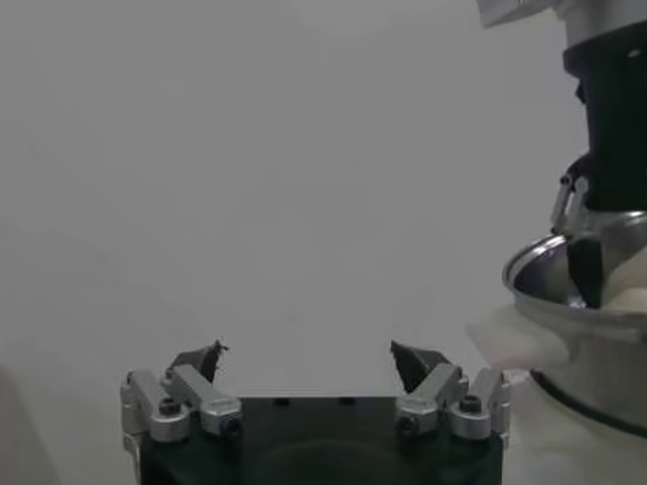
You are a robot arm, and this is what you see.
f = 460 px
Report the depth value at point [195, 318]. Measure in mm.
Its depth is about 597mm.
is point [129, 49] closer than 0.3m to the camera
No
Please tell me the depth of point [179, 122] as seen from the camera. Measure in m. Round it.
That's 0.55m.
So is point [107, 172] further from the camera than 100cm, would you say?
No
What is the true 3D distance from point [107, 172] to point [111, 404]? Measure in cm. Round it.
My estimate is 33cm.
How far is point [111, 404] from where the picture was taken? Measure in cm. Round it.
Estimated at 62cm.
